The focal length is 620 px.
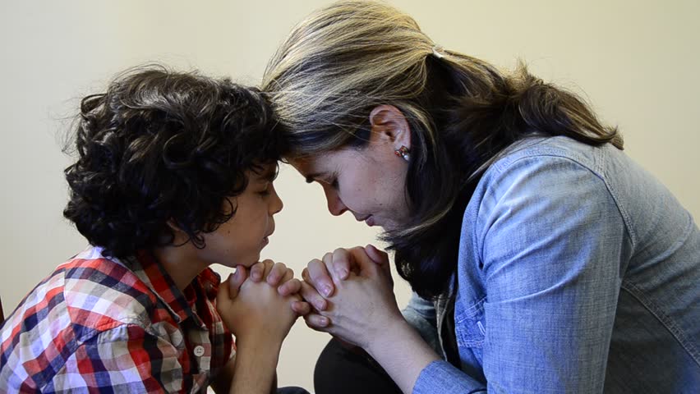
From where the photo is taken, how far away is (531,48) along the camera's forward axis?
172 cm

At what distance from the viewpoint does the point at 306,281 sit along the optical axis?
103 centimetres

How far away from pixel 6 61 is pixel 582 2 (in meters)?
1.50

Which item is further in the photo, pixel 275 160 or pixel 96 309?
pixel 275 160

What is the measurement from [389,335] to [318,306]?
130mm

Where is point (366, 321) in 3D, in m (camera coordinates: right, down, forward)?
(0.02, 0.19, 0.94)

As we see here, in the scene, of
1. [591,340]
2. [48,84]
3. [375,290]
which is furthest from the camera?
[48,84]

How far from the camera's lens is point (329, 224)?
5.84 ft

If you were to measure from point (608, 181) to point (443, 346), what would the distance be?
445mm

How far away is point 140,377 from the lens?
0.79 meters

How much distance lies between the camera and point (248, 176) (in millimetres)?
939

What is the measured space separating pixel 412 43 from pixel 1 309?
2.57 ft

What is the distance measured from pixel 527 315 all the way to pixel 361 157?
0.32 m

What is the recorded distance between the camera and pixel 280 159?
3.13 ft

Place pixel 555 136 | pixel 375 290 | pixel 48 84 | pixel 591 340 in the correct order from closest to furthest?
pixel 591 340 < pixel 555 136 < pixel 375 290 < pixel 48 84

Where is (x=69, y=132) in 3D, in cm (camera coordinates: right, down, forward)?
(-50, -12, 110)

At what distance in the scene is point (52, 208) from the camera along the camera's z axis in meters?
1.59

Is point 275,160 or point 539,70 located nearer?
point 275,160

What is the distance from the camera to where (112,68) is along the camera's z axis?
1.58 metres

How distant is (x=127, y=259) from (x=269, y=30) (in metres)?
0.95

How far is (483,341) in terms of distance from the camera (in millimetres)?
864

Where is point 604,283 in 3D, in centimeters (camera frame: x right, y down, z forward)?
(29, 10, 69)
